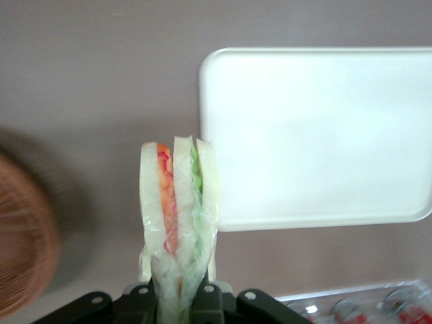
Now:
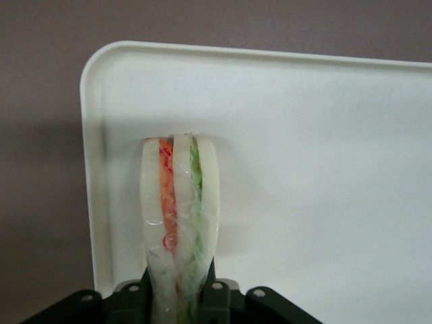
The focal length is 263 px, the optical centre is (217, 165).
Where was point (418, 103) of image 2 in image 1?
[383, 76]
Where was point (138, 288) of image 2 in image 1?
on the gripper
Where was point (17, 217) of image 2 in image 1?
hidden
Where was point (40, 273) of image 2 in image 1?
hidden
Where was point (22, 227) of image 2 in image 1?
hidden
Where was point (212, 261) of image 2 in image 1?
on the gripper
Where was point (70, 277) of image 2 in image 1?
hidden
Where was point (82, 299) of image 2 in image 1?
on the gripper
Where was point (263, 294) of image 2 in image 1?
on the gripper
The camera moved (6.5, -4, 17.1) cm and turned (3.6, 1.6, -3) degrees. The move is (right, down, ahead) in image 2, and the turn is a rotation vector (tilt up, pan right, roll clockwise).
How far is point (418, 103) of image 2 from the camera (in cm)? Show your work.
In image 1: (383, 76)
Lens distortion: small
With the camera's turn undone = (383, 76) rotated by (-3.6, -1.6, 3) degrees = (374, 104)
Parallax in x = 374 - 418 = -44 px
Pixels from centre = 374 - 217 = 157 px
Depth = (focal length · move right - pixels from centre · move ahead) / parallax = (263 · 6.5 - 157 · 17.1) / (-44) = (1709.5 - 2684.7) / (-44) = -975.2 / (-44) = 22.2 cm
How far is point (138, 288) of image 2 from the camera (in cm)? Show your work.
In image 1: it moves with the camera, so can't triangulate
Estimated depth ≈ 11.5 cm
